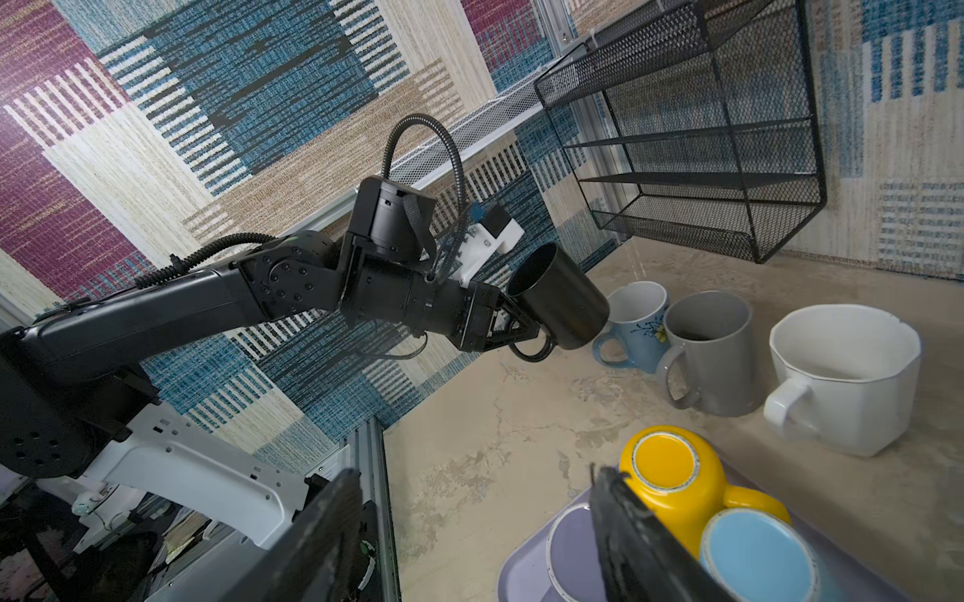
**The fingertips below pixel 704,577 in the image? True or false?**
false

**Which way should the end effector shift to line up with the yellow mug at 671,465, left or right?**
right

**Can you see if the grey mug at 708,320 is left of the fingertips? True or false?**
false

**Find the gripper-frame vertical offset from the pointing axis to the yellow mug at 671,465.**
down 15.7cm

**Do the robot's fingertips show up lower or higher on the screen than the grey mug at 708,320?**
lower

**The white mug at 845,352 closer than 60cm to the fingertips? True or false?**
true

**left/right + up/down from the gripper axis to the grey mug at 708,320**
right 27.5cm, then down 11.4cm

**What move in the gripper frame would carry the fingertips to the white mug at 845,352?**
right 33.5cm, then down 9.1cm, then forward 18.5cm

